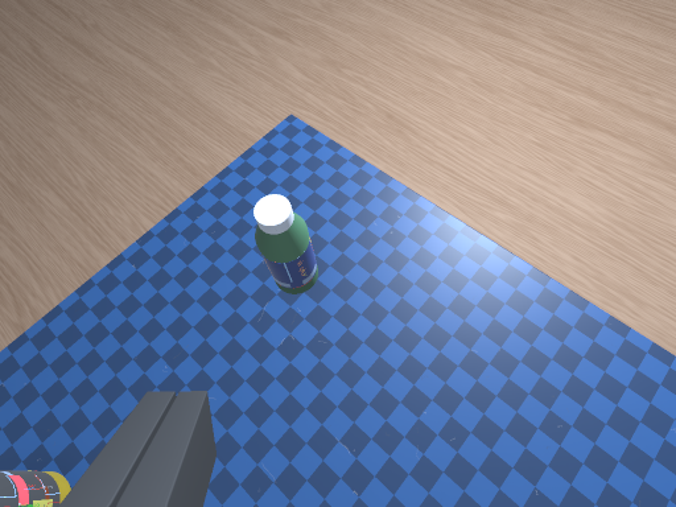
Prompt: If you stretched a string from the bottle at x=285, y=244 straight to the surface at x=535, y=3, how long would it be?
Response: 1761 mm

Prompt: If you stretched a string from the surface at x=214, y=64 straight to the surface at x=284, y=186, how long would it be?
Response: 1301 mm

Prompt: If you stretched a string from the surface at x=597, y=287 straight to the surface at x=167, y=141, how long would it be?
Response: 1349 mm

